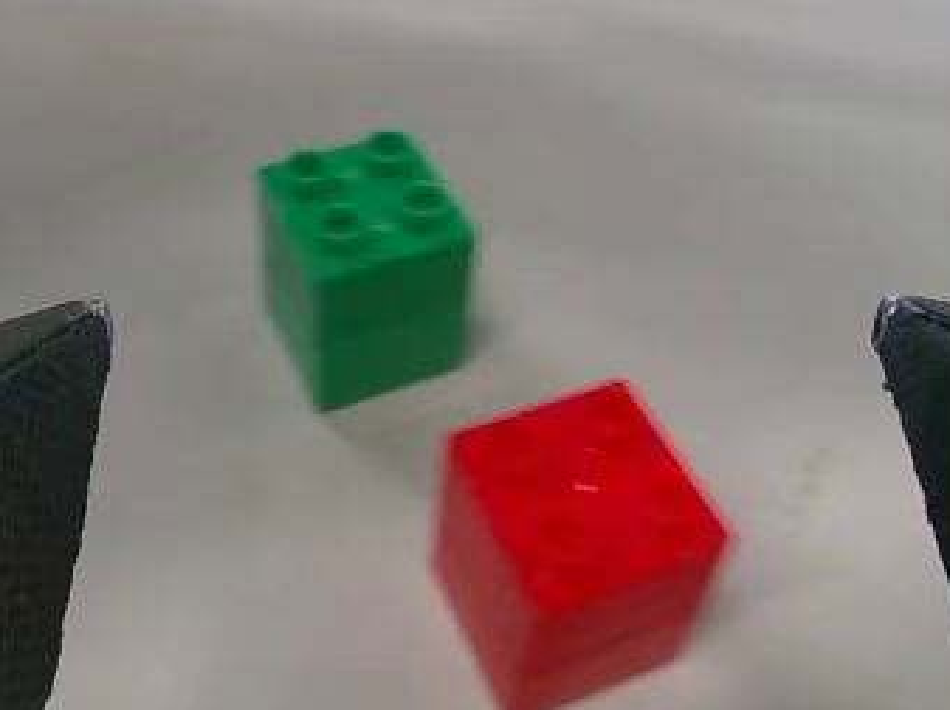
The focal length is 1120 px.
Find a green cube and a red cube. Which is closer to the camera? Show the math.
Green cube: pixel (367, 243), depth ≈ 18.8 cm
Red cube: pixel (582, 545), depth ≈ 14.8 cm
Compare the depths: 14.8 < 18.8
Answer: red cube
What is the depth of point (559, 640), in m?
0.147
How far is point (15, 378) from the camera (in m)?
0.078
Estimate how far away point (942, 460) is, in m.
0.091
